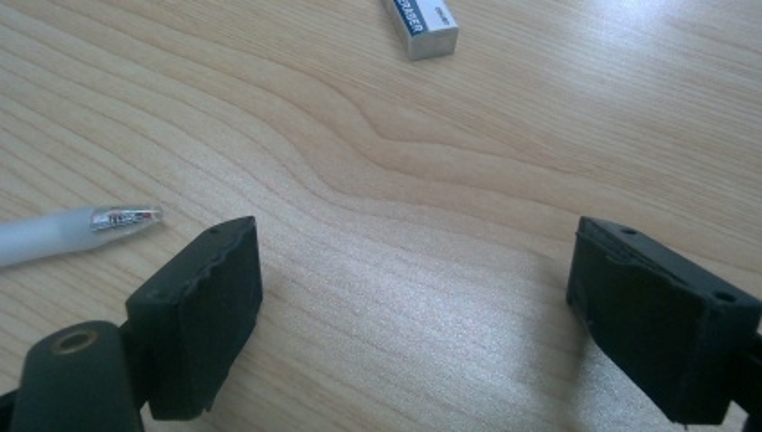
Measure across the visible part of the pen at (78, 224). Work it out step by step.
Physical span ≈ 1.1 cm
Edges: (76, 210), (83, 249)
Span in pixels = √((83 - 76)² + (249 - 210)²) = 40 px
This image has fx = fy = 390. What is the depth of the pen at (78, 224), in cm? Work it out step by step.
Depth = focal length · physical span / span in pixels = 390 · 1.1 / 40 = 10.7 cm
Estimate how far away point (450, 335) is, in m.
0.099
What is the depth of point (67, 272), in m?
0.106
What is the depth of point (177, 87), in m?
0.140
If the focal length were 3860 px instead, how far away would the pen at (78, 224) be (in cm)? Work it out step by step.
Depth = focal length · physical span / span in pixels = 3860 · 1.1 / 40 = 106.2 cm
